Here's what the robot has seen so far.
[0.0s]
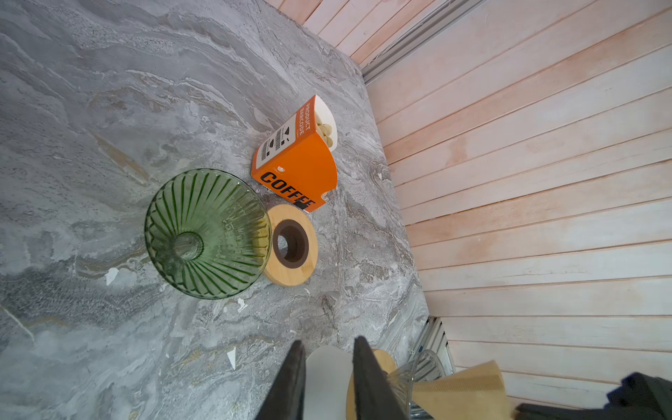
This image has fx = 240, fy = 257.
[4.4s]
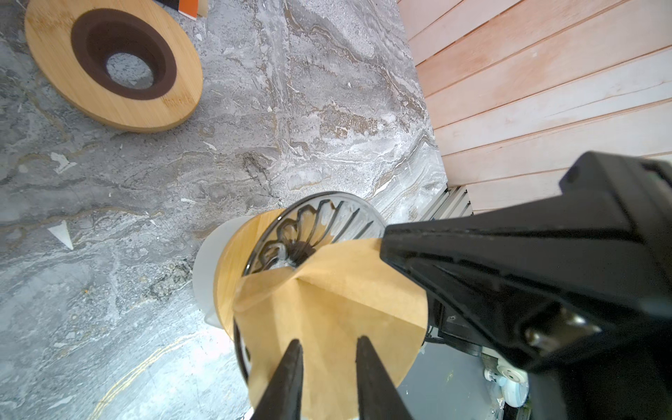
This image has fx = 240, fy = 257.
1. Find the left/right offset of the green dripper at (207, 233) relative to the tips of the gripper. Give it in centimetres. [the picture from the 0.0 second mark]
left by 12.8 cm
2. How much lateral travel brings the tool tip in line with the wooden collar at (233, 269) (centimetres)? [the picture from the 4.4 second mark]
left by 5.9 cm
